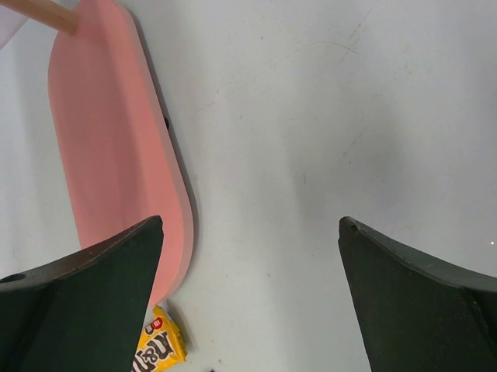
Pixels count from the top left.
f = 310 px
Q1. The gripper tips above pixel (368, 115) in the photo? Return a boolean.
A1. false

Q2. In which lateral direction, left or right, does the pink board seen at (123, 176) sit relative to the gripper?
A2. left

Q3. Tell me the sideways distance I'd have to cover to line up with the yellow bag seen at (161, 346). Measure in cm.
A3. left: 9.4 centimetres

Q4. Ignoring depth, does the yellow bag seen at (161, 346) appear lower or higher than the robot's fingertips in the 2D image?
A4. lower

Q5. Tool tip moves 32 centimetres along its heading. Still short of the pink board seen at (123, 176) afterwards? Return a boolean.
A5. false

